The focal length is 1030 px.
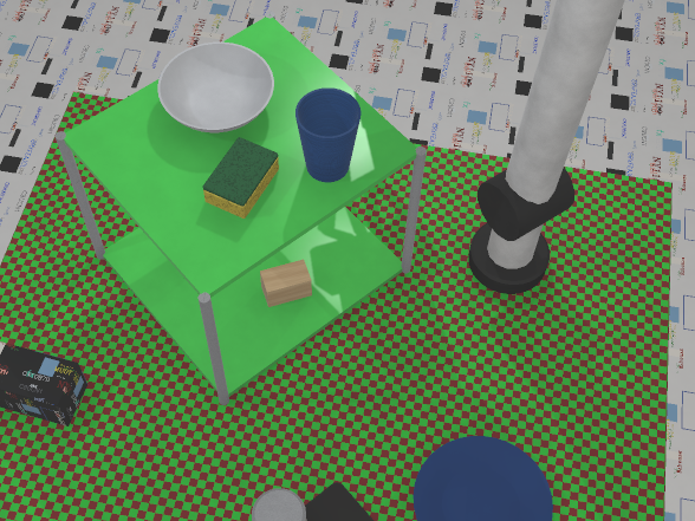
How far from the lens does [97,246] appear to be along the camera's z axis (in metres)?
1.543

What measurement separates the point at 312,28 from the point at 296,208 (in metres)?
1.742

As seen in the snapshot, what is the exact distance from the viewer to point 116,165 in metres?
1.311

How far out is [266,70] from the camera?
53.29 inches

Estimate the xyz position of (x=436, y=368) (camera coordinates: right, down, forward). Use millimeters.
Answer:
(128, 155, 1487)

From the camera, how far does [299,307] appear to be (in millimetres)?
1524

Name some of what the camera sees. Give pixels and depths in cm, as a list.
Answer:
- cup (327, 119): 129.0 cm
- bowl (215, 86): 138.0 cm
- box (30, 382): 138.5 cm

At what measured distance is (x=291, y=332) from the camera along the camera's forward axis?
150.2 centimetres

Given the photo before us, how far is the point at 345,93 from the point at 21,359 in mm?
577

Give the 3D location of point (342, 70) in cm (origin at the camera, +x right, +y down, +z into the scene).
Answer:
(-1.5, -52.0, 283.9)

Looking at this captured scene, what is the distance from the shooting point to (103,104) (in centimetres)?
173.9

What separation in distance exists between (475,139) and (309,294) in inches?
51.20

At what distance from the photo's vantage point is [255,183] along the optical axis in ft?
4.132

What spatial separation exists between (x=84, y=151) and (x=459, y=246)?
1.942 ft

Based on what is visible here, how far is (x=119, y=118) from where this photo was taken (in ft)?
4.437
